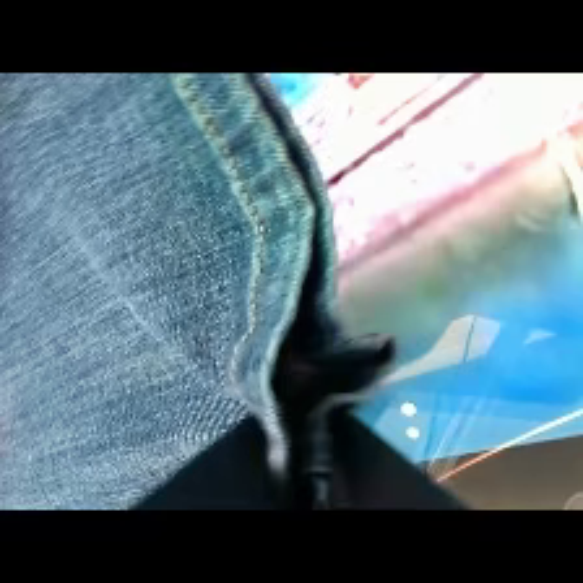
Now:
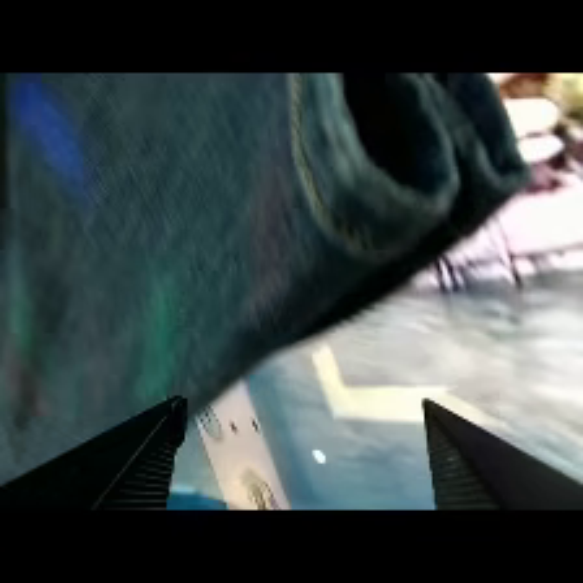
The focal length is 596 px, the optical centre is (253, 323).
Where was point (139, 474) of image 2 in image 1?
on the gripper
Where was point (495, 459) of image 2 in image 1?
on the gripper
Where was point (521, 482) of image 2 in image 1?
on the gripper
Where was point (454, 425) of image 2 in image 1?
on the gripper
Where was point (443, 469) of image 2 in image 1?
on the gripper
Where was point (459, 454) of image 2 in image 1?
on the gripper
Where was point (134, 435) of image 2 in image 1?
on the gripper
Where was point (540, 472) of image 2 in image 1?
on the gripper
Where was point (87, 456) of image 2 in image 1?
on the gripper
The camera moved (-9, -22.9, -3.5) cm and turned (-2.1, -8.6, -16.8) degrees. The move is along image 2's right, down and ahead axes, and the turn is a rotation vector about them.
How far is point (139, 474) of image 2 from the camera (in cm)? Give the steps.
In image 1: it moves with the camera, so can't triangulate
Depth by eye ≈ 13.3 cm
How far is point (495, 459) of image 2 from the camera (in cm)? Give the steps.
In image 1: it moves with the camera, so can't triangulate
Depth by eye ≈ 12.4 cm
